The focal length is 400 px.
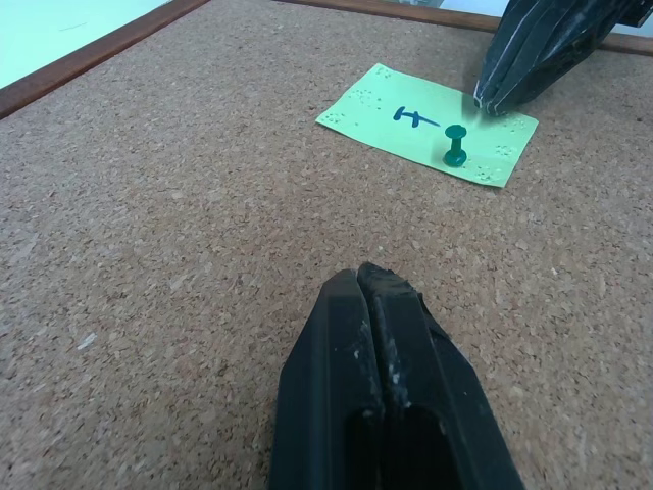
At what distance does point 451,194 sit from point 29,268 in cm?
13.0

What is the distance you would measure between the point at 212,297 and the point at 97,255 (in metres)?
0.039

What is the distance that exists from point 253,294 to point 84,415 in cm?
4.6

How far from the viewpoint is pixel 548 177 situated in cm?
13.8

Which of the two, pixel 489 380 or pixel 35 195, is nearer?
pixel 489 380

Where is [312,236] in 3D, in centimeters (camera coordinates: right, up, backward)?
(-0.4, 0.3, -12.0)

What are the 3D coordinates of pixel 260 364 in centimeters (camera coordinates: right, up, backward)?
(-1.5, -2.8, -9.4)

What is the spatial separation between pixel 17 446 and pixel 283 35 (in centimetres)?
21.1

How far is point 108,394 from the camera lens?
0.292 feet

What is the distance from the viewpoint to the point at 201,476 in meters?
0.079

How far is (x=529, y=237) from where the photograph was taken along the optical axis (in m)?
0.120

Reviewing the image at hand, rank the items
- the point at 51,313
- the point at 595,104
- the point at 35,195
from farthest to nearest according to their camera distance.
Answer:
the point at 595,104, the point at 35,195, the point at 51,313

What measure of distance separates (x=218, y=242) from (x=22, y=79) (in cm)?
14.6

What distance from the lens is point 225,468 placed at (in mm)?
79

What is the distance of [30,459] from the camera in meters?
0.080

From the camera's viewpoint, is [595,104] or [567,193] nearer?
[567,193]

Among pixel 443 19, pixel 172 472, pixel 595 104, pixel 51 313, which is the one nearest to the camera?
pixel 172 472

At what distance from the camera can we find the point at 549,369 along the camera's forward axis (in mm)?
93

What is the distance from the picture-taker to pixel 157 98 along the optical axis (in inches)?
6.82

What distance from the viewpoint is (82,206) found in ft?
0.422

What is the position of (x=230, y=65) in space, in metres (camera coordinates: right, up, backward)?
(-0.047, 0.088, -0.193)

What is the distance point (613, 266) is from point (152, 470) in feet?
0.417

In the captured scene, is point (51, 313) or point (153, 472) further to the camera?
point (51, 313)
